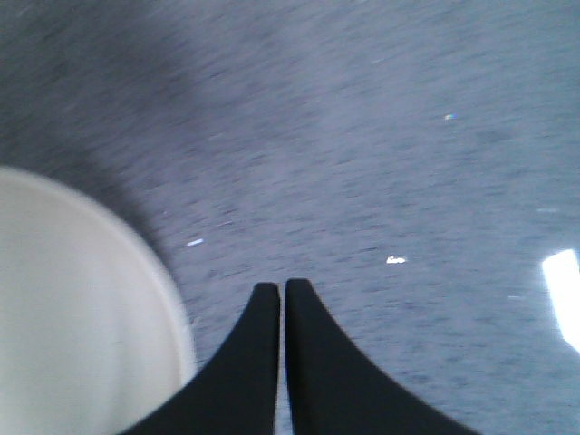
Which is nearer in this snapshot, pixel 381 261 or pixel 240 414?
pixel 240 414

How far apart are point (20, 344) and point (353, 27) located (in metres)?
0.22

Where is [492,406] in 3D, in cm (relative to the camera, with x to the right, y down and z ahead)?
(11.6, 11.4, 24.7)

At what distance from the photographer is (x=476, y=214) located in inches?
9.71

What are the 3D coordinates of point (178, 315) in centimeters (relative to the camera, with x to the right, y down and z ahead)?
(-4.4, 5.1, 19.4)

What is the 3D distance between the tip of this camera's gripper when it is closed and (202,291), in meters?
0.10

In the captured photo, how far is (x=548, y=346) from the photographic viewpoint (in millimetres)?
255

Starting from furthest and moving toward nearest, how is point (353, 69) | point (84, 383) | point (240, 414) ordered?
point (353, 69) > point (84, 383) > point (240, 414)

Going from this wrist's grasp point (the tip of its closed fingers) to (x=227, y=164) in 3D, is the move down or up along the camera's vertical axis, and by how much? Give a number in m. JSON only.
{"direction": "up", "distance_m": 0.046}

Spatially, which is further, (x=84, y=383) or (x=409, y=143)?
(x=409, y=143)

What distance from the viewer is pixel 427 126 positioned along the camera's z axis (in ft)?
0.79

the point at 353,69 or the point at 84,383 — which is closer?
the point at 84,383

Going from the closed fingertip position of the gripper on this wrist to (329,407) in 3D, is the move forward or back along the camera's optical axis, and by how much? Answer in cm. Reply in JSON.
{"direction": "back", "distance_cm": 5.7}

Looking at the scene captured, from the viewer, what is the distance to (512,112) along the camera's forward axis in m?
0.25

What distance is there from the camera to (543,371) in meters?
0.25

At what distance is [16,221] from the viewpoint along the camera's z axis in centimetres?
18.8

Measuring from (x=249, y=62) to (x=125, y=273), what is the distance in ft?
0.38

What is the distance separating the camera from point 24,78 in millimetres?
204

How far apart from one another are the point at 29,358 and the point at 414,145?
0.21 meters

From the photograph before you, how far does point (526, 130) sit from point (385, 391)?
0.23 metres

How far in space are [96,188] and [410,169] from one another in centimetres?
15.8

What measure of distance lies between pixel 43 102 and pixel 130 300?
0.10 metres

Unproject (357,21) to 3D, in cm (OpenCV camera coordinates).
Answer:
(4.0, -9.2, 23.4)

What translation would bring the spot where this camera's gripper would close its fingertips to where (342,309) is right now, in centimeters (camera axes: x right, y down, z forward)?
(3.2, 2.8, 11.0)

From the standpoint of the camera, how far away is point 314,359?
7.9 cm

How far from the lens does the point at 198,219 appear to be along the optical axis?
0.714ft

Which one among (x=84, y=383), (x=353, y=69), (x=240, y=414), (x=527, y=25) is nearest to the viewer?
(x=240, y=414)
